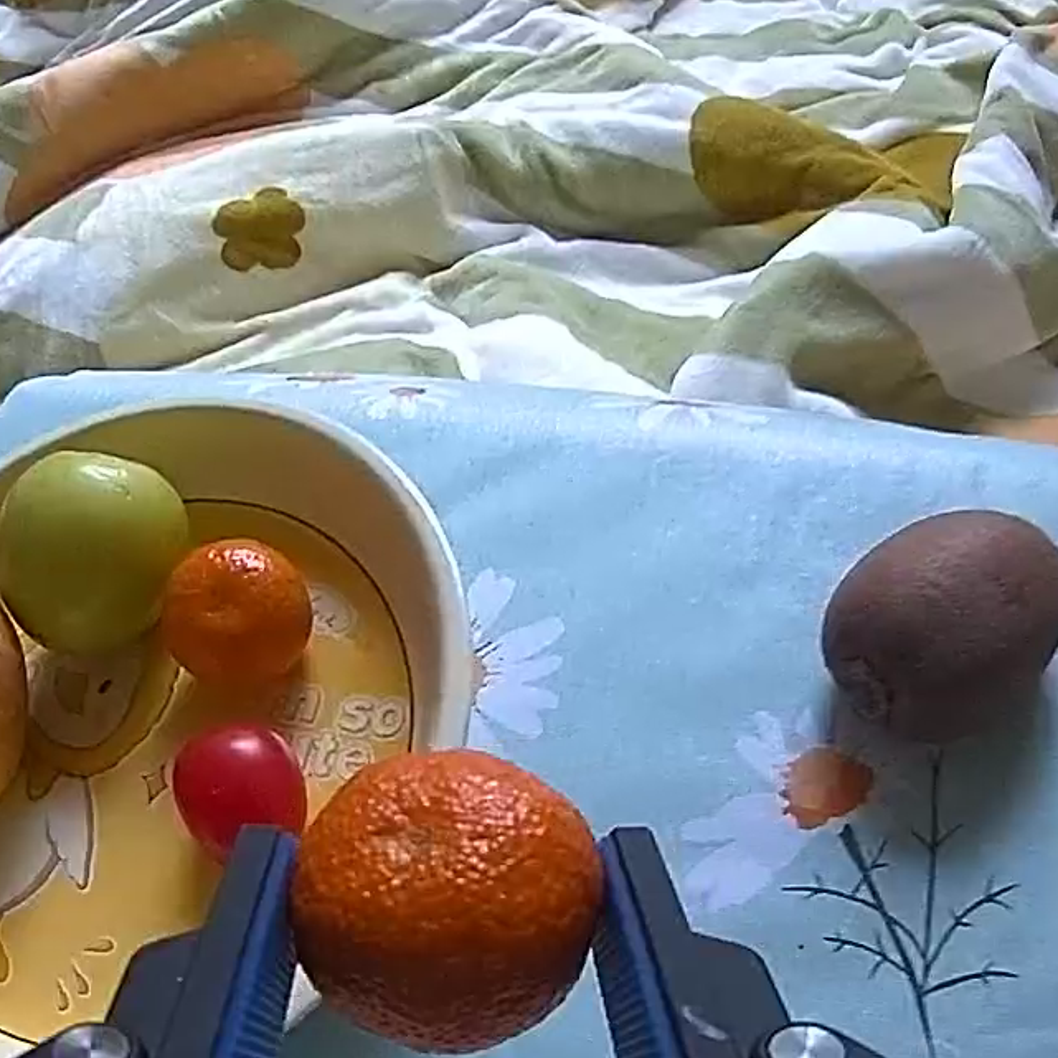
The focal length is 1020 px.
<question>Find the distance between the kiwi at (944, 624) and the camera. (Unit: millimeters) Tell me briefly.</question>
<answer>From the lens, the kiwi at (944, 624) is about 198mm away.</answer>
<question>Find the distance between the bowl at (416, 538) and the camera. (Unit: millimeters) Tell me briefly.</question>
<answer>From the lens, the bowl at (416, 538) is about 241mm away.</answer>
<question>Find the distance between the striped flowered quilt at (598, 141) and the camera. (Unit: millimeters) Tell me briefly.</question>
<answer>From the lens, the striped flowered quilt at (598, 141) is about 622mm away.</answer>
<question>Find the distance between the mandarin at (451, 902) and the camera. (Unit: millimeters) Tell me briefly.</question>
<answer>From the lens, the mandarin at (451, 902) is about 102mm away.</answer>
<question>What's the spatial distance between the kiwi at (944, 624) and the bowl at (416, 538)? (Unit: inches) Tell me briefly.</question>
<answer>A string stretched from the kiwi at (944, 624) to the bowl at (416, 538) would measure 4.8in.</answer>
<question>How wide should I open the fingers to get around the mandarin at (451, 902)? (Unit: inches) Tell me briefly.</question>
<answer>Side to side, the width of the mandarin at (451, 902) is about 1.4in.</answer>
